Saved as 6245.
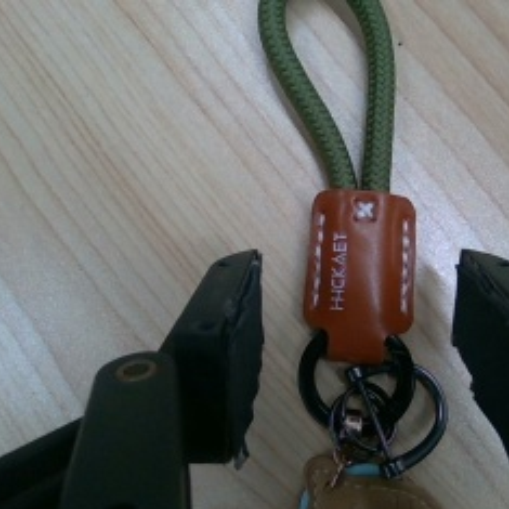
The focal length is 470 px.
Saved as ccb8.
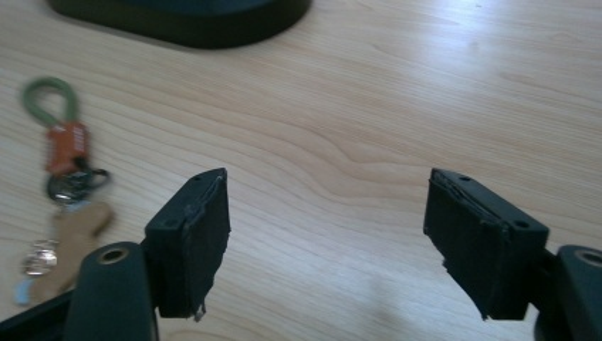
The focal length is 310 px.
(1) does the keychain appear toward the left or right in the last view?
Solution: left
